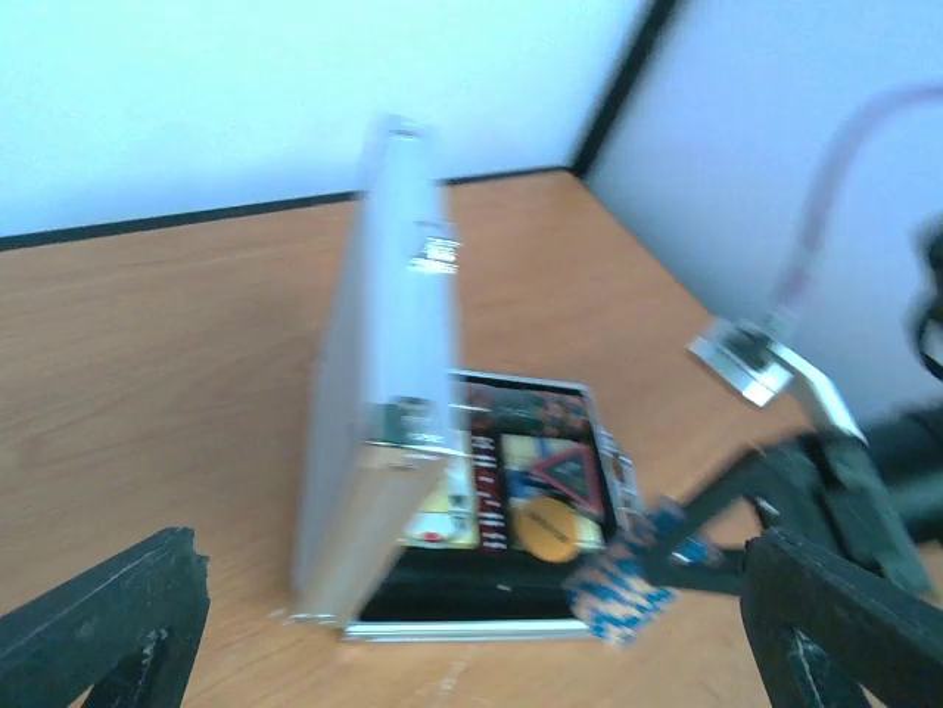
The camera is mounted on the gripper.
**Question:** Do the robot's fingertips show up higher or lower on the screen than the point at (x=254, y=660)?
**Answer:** higher

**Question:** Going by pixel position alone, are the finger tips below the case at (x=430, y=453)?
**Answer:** yes

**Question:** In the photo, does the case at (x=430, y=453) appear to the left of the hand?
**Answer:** yes

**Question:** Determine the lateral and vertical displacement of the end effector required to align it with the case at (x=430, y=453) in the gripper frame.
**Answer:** left: 1.4 cm, then down: 3.5 cm

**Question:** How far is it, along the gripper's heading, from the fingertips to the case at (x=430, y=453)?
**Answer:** 8.4 cm

